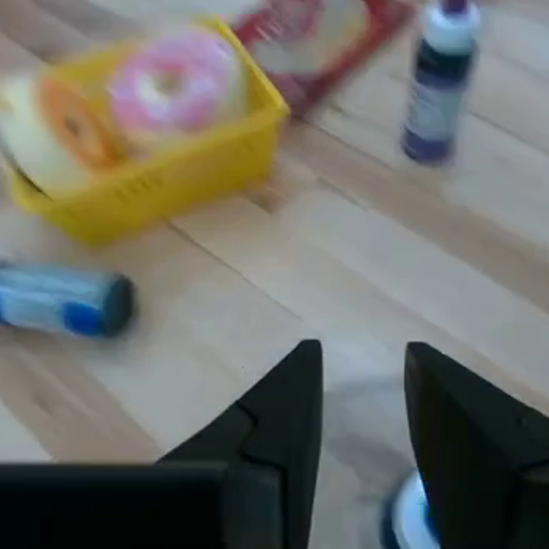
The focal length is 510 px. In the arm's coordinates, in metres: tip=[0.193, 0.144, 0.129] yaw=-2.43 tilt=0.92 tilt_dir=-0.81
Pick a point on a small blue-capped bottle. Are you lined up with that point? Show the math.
Small blue-capped bottle: pixel (403, 523)
Spot straight below the gripper: (358, 485)
Error right in the image ≈ 0.018 m
Error up in the image ≈ -0.018 m
Image right, in the arm's axes = (cos(yaw), sin(yaw)) = (cos(-2.43), sin(-2.43)) = (-0.757, -0.653)
Image up, in the arm's axes = (-sin(yaw), cos(yaw)) = (0.653, -0.757)
Move = error right · image right + error up · image up = 0.018 · (-0.757, -0.653) + (-0.018) · (0.653, -0.757) = (-0.025, 0.002) m
Goal = tip + move = (0.193, 0.144) + (-0.025, 0.002) = (0.168, 0.146) m
Length of the move = √((-0.025)² + 0.002²) = 0.025 m
Lined up (within 0.02 m)? 0.025 ≥ 0.02, so no
